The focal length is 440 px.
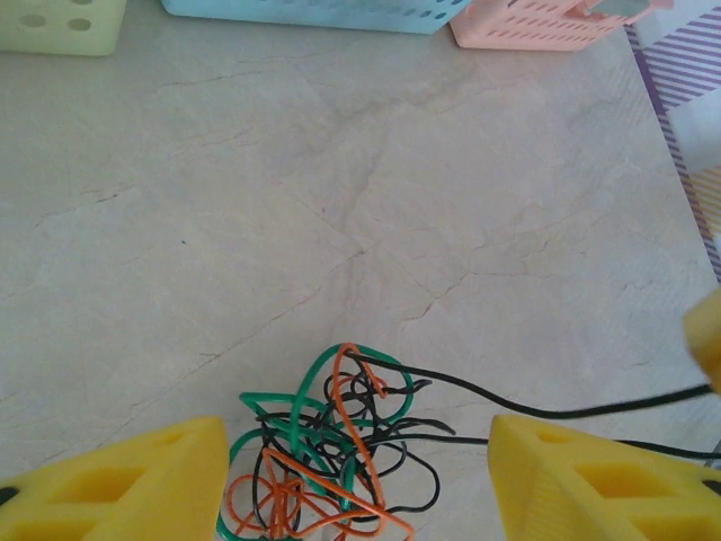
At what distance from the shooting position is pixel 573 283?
351 millimetres

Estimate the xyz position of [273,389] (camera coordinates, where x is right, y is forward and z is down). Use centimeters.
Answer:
(-3.7, 20.3, 5.4)

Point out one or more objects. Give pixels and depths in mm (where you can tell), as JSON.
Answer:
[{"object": "table", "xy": [371, 202], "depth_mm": 257}, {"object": "cables", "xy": [321, 462]}]

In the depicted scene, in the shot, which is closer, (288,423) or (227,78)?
(288,423)

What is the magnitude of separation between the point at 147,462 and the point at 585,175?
424 mm

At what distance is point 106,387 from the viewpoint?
16.8 cm

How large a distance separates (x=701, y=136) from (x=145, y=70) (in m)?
0.643

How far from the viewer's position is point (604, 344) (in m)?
0.356

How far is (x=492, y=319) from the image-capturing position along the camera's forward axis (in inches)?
11.47

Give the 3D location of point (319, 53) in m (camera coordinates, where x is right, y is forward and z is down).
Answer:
(-0.020, 0.259, -0.129)

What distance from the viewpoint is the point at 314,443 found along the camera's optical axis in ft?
0.609

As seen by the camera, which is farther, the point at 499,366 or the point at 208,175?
the point at 499,366

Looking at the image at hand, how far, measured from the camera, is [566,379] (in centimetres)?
32.0

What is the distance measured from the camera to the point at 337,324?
8.98 inches

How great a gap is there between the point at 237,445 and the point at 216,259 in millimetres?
82

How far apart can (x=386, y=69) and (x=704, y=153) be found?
50.0 cm

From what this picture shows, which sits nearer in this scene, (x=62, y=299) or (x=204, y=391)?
(x=62, y=299)

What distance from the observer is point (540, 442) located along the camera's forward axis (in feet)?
0.249
